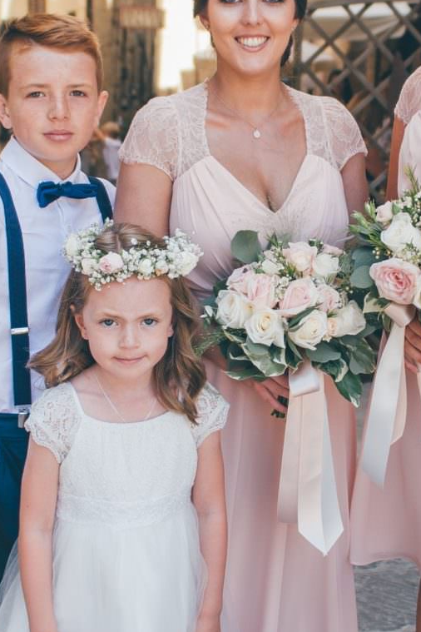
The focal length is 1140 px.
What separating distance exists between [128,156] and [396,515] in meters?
0.99

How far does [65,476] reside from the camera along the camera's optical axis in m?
2.14

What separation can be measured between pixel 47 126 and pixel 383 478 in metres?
0.97

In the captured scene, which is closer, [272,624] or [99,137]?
[272,624]

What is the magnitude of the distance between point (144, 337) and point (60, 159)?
0.41 metres

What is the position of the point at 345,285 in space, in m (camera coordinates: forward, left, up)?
(2.20, -0.26, 0.06)

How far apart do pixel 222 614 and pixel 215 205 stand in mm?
857

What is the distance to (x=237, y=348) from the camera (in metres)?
2.20

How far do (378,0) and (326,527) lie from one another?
464 cm

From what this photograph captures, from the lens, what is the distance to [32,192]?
2.22 meters

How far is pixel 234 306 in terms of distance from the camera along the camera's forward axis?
2128 millimetres

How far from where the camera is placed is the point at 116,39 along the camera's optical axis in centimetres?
2157

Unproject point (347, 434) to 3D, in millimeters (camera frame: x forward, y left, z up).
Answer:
(2497, -301, -259)

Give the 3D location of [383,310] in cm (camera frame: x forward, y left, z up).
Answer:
(216, -33, 1)

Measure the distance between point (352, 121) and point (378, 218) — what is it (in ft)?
1.28

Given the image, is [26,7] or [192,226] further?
[26,7]

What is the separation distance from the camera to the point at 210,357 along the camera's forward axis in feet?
7.89

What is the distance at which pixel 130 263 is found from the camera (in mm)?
2026

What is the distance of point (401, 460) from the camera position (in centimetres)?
250

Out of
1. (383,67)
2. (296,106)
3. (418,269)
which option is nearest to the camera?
(418,269)

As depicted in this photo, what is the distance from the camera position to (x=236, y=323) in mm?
2123

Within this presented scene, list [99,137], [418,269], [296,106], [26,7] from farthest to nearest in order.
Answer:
1. [26,7]
2. [99,137]
3. [296,106]
4. [418,269]

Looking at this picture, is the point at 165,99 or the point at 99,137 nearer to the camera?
the point at 165,99
